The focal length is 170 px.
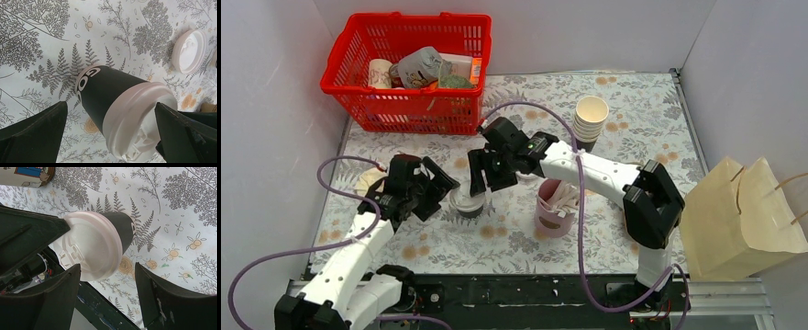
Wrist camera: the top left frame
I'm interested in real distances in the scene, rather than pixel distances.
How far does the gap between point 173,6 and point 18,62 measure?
25.6cm

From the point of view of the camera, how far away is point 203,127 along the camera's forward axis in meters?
0.089

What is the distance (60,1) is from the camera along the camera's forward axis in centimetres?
18.8

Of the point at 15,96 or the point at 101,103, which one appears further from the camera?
the point at 15,96

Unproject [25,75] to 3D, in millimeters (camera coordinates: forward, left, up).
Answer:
(196, 95, 6)

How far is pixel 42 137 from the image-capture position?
0.098 metres

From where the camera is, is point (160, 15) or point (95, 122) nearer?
point (95, 122)

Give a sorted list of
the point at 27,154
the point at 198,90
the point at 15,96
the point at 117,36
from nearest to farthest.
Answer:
the point at 27,154
the point at 15,96
the point at 117,36
the point at 198,90

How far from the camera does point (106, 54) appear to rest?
9.77 inches

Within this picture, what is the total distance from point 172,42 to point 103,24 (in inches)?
6.36

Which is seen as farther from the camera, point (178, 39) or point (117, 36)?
point (178, 39)

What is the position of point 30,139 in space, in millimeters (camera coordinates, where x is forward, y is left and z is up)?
(85, 39, -29)

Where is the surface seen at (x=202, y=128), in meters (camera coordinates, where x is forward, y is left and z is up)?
(0.085, -0.049, -0.024)

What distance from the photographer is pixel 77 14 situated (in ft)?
0.667

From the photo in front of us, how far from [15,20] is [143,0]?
0.173 m

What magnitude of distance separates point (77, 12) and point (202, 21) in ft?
0.936

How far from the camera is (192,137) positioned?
80 millimetres

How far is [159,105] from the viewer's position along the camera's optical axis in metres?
0.139

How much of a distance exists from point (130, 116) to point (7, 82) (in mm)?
141

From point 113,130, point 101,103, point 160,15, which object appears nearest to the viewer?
point 113,130

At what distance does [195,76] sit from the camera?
429 millimetres

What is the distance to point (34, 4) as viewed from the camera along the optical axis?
6.91 inches

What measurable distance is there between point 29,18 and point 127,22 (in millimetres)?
132
